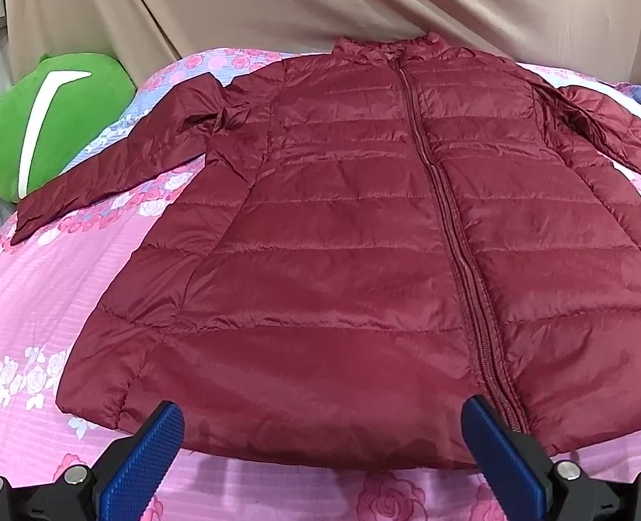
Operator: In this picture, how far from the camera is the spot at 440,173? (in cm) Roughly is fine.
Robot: Approximately 29 centimetres.
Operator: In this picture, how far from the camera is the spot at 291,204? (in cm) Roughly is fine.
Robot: Approximately 26 centimetres.
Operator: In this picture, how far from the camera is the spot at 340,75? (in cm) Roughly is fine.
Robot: Approximately 45 centimetres.
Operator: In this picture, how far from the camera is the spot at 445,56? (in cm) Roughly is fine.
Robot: Approximately 47 centimetres.
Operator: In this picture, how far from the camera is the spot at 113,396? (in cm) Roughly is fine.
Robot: Approximately 15 centimetres.
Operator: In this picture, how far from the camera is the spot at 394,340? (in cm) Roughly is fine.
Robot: Approximately 16 centimetres.
